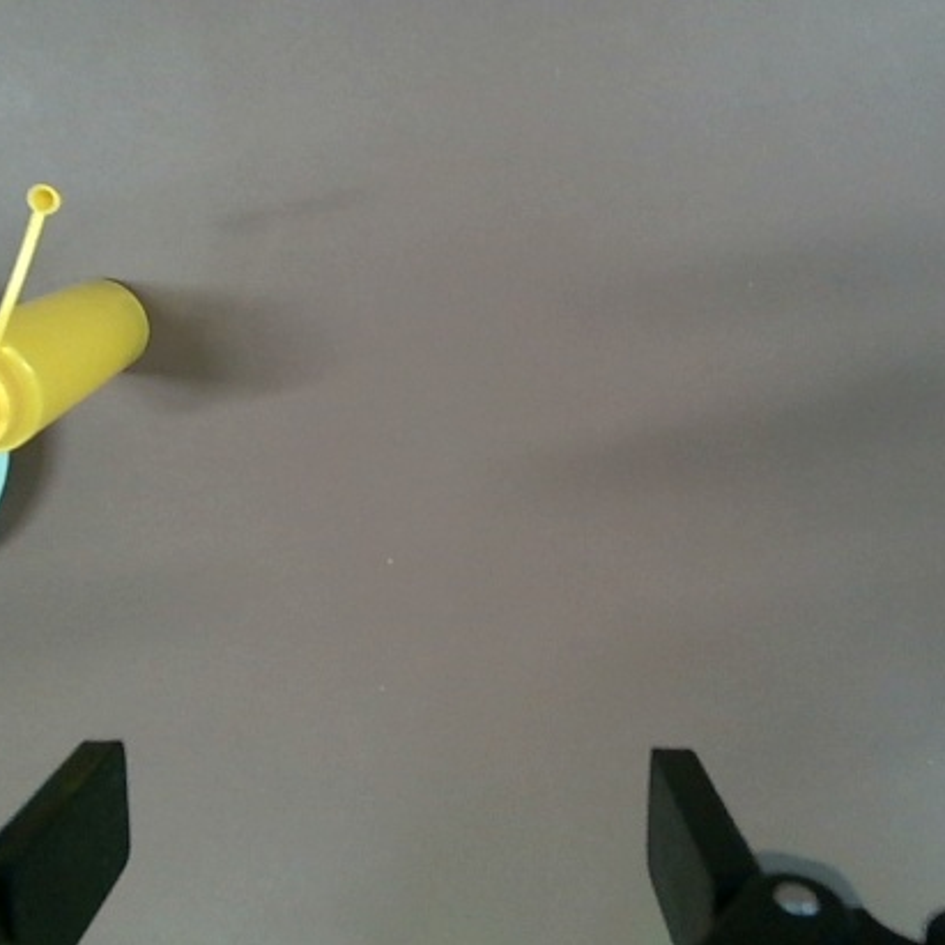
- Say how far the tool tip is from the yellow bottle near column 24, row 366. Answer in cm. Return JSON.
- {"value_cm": 23.1}
